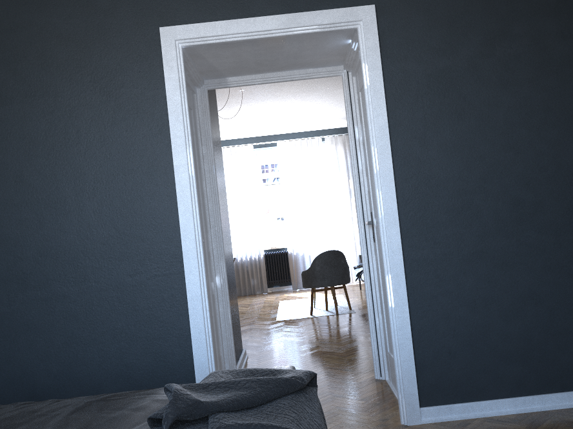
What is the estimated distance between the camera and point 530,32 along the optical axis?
10.2ft

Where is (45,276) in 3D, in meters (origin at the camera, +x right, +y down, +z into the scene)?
(-1.31, 0.33, 3.11)

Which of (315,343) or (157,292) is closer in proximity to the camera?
(157,292)

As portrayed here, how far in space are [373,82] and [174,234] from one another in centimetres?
136

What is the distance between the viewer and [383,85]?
10.1 feet

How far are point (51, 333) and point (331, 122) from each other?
8032mm

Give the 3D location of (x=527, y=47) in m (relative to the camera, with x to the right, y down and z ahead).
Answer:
(1.32, -0.91, 3.12)

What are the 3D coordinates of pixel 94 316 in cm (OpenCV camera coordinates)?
(-104, 55, 310)

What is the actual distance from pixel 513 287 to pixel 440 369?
60cm

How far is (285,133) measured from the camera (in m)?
10.8

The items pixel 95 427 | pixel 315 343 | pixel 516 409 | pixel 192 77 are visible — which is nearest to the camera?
pixel 95 427

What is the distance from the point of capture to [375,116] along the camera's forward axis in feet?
10.1

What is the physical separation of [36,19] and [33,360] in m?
1.86

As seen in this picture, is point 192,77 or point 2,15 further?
point 192,77

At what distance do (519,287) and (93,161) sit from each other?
241 cm

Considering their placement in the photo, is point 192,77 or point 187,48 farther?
point 192,77

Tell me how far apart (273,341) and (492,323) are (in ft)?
10.1

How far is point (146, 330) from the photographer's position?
3.10m

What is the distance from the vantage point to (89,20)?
3.15m

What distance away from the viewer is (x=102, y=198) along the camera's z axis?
10.2 feet

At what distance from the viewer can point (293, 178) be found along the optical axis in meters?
10.6

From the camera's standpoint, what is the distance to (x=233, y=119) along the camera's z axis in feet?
30.5

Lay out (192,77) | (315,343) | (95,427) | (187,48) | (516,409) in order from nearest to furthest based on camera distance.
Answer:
(95,427), (516,409), (187,48), (192,77), (315,343)
